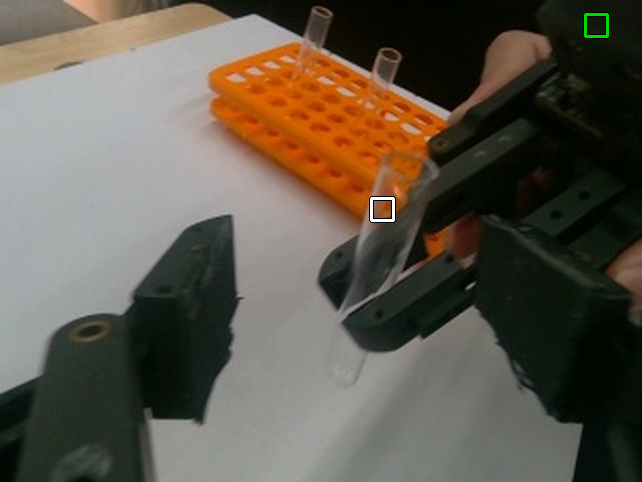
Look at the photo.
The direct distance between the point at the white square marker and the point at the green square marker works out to 0.070 m.
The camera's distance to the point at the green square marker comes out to 0.109 m.
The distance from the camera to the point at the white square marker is 0.123 m.
